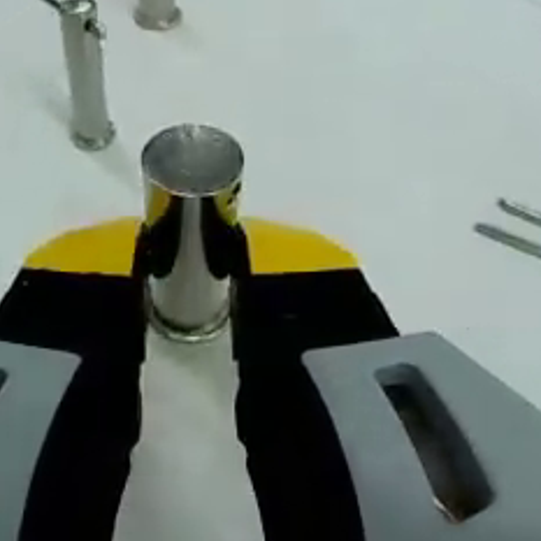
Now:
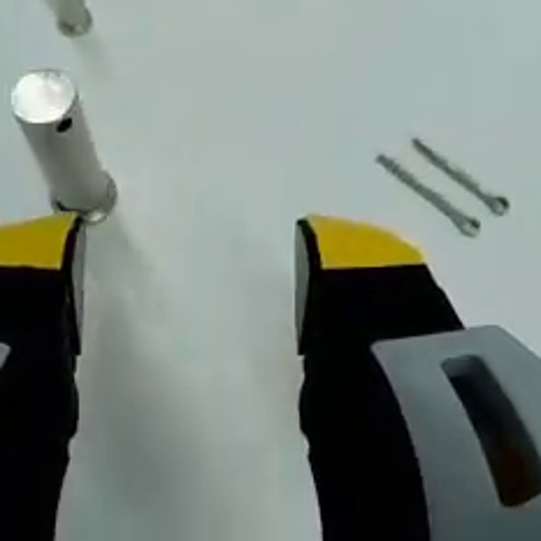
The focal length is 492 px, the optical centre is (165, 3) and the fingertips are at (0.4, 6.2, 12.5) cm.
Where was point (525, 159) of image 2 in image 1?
out of view
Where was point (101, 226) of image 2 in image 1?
[204, 346]
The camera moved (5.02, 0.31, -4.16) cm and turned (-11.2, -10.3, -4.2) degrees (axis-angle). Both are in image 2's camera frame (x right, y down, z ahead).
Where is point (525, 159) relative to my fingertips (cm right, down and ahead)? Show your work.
Same point in image 1: out of view, so can't triangulate
Depth by eye ≈ 16.7 cm
Right of the camera ≈ 16.0 cm
Down from the camera ≈ 6.9 cm
From the fingertips = (right, down, depth) - fingertips = (16.0, 6.9, 16.7) - (0.4, 6.2, 12.5) = (15.6, 0.7, 4.2) cm
Would the fingertips close on that exact spot? no
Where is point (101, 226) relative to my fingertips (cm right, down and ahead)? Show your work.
Same point in image 1: (204, 346)
Lens distortion: large, but it mostly cancels out here
With the camera's turn undone = (204, 346) rotated by (11.2, 10.3, 4.2) degrees = (266, 230)
Parallax in x = 266 - 101 = 165 px
Pixels from centre = 266 - 165 = 101 px
Depth = (focal length · move right - pixels from centre · move ahead) / parallax = (492 · 5.02 - 101 · (-4.16)) / 165 = (2469.84 - (-420.16)) / 165 = 2890 / 165 = 17.5 cm
Right of the camera ≈ -2.5 cm
Down from the camera ≈ 8.6 cm
From the fingertips = (right, down, depth) - fingertips = (-2.5, 8.6, 17.5) - (0.4, 6.2, 12.5) = (-2.9, 2.4, 5.0) cm
Would the fingertips close on that exact spot? no
